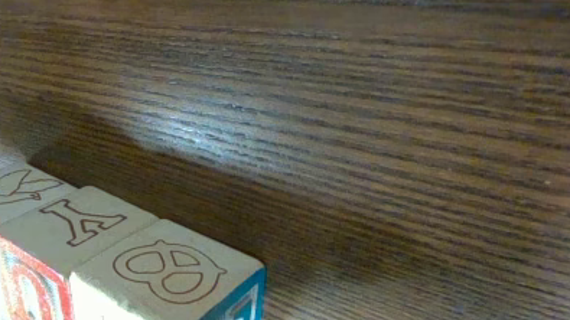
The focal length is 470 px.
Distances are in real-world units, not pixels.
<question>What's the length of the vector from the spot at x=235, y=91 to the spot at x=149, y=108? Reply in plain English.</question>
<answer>The distance from the spot at x=235, y=91 to the spot at x=149, y=108 is 25 mm.</answer>
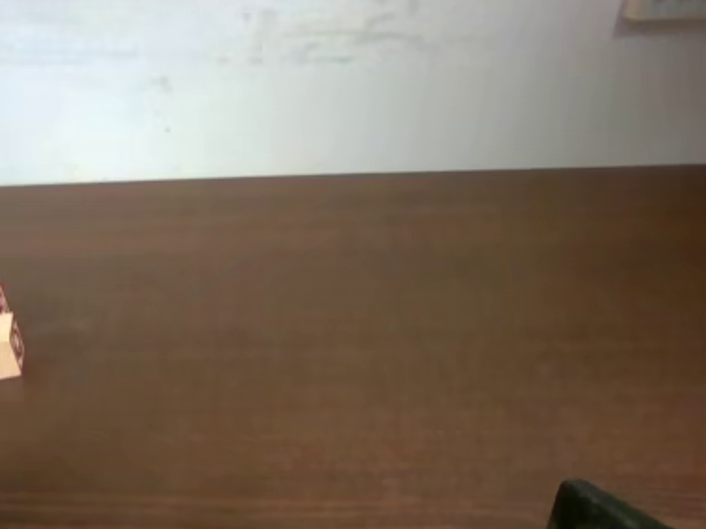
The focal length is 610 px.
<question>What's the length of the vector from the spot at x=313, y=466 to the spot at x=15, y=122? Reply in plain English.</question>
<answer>The distance from the spot at x=313, y=466 to the spot at x=15, y=122 is 463 mm.</answer>
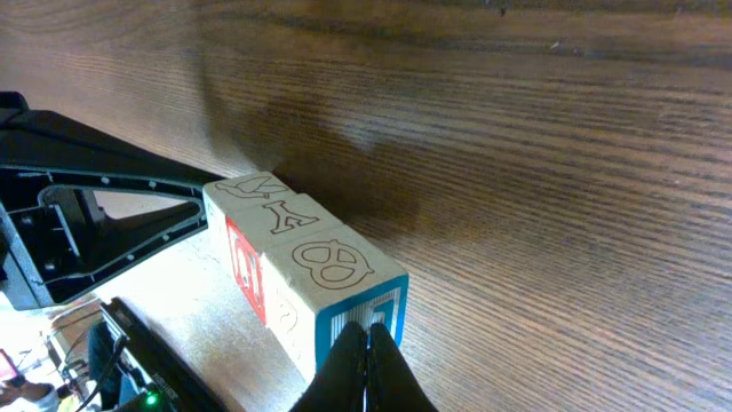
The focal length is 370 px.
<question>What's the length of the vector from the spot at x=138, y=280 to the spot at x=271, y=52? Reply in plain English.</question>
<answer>The distance from the spot at x=138, y=280 to the spot at x=271, y=52 is 345 mm.</answer>
